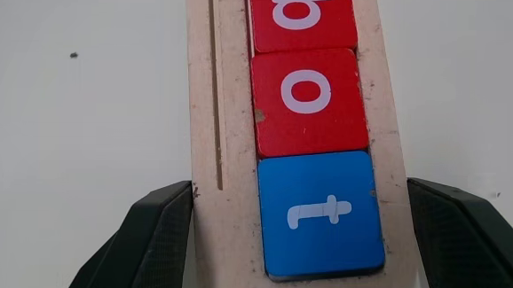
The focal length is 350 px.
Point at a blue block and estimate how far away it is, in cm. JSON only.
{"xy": [320, 225], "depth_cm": 8.9}
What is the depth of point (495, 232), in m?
0.068
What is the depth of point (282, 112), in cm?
9.7
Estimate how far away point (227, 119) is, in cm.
10.0
